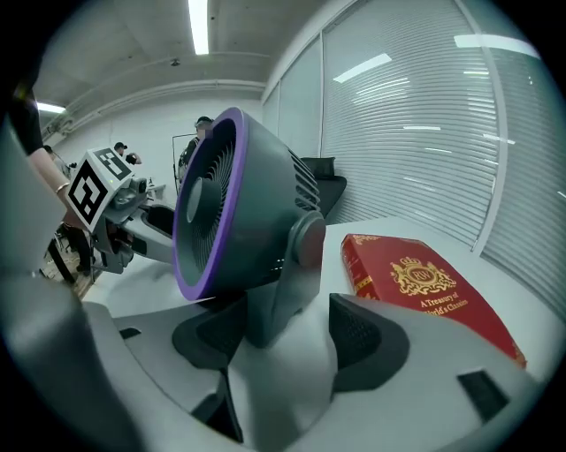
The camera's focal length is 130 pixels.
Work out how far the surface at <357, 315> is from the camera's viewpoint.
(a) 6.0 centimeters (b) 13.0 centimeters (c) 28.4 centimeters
a
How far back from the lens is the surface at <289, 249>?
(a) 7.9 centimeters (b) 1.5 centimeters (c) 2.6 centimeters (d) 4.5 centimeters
a
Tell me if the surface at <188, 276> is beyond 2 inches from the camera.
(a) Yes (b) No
a
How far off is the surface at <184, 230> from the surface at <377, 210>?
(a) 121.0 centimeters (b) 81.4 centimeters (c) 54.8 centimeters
b
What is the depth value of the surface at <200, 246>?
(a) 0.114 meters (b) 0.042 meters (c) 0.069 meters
a
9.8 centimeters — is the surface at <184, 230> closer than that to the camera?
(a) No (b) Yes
a
